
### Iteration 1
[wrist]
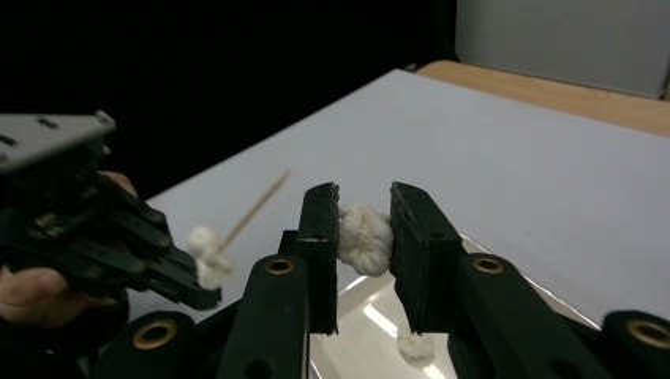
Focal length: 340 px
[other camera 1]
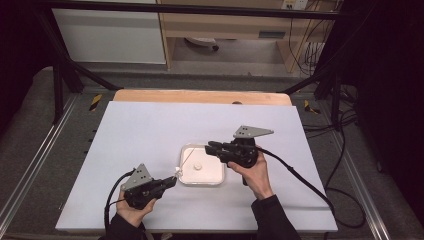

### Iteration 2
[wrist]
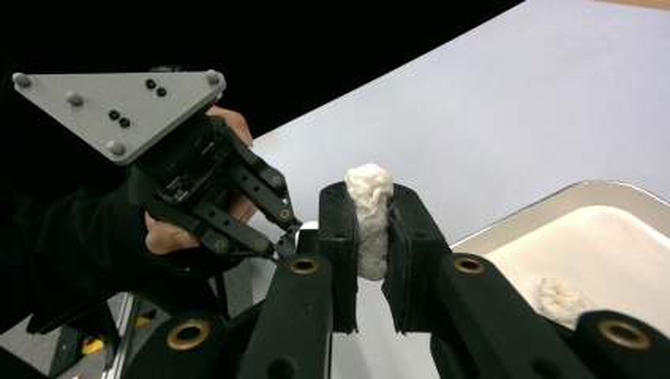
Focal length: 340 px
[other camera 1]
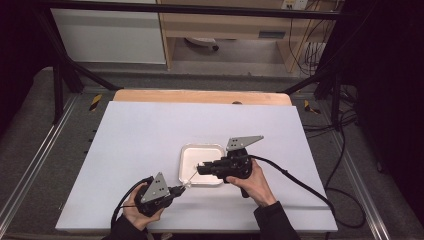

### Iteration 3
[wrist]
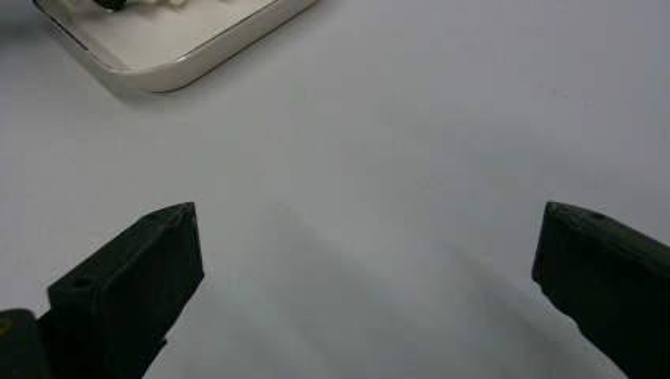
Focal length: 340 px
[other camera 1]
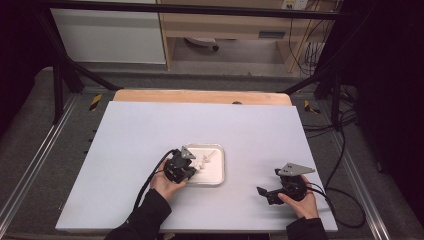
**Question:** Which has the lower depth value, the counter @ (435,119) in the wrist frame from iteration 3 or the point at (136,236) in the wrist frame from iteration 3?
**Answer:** the point at (136,236) in the wrist frame from iteration 3

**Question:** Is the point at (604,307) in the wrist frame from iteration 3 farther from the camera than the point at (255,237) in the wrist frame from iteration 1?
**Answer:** no

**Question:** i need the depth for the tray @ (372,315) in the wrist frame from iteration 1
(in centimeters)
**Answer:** 25.7 centimeters

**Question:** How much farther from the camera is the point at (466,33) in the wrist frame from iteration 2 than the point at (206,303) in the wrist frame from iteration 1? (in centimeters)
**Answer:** 31.1 centimeters

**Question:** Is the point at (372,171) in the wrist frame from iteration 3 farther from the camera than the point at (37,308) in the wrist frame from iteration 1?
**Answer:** no

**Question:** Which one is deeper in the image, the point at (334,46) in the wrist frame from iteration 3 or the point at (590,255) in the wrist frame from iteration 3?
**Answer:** the point at (334,46) in the wrist frame from iteration 3

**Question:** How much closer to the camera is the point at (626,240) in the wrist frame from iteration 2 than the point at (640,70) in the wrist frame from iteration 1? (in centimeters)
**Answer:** 87.2 centimeters

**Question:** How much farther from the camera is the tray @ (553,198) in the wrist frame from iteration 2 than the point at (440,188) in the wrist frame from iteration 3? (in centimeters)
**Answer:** 10.1 centimeters

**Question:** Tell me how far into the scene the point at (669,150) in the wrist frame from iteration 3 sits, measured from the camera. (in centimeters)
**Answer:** 13.4 centimeters

